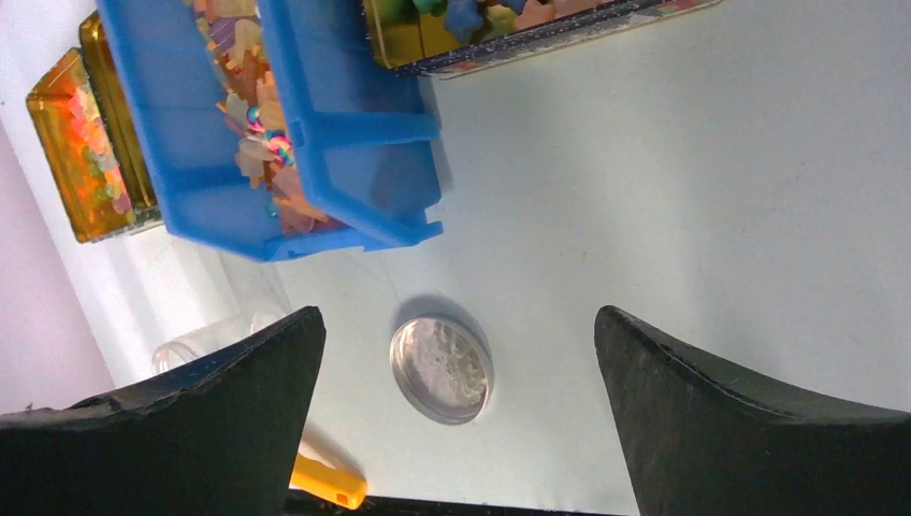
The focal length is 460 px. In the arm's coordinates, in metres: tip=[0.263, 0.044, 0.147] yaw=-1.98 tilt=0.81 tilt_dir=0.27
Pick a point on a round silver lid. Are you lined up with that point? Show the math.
Round silver lid: at (437, 355)
Spot straight below the gripper: (596, 231)
Gap right in the image ≈ -0.112 m
Gap up in the image ≈ -0.107 m
Image right, in the arm's axes = (cos(yaw), sin(yaw)) = (cos(-1.98), sin(-1.98)) = (-0.398, -0.917)
Image up, in the arm's axes = (-sin(yaw), cos(yaw)) = (0.917, -0.398)
Move = gap right × image right + gap up × image up = -0.112 × (-0.398, -0.917) + (-0.107) × (0.917, -0.398) = (-0.054, 0.145) m
Goal = tip + move = (0.263, 0.044) + (-0.054, 0.145) = (0.209, 0.189) m
Length of the move = √((-0.054)² + 0.145²) = 0.155 m
Lined up (within 0.02 m)? 0.155 ≥ 0.02, so no
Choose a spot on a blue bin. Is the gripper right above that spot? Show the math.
Blue bin: at (362, 128)
Spot straight below the gripper: (596, 231)
Gap right in the image ≈ -0.101 m
Gap up in the image ≈ 0.057 m
Image right, in the arm's axes = (cos(yaw), sin(yaw)) = (cos(-1.98), sin(-1.98)) = (-0.398, -0.917)
Image up, in the arm's axes = (-sin(yaw), cos(yaw)) = (0.917, -0.398)
Move = gap right × image right + gap up × image up = -0.101 × (-0.398, -0.917) + 0.057 × (0.917, -0.398) = (0.092, 0.070) m
Goal = tip + move = (0.263, 0.044) + (0.092, 0.070) = (0.355, 0.114) m
Length of the move = √(0.092² + 0.070²) = 0.116 m
Lined up (within 0.02 m)? 0.116 ≥ 0.02, so no
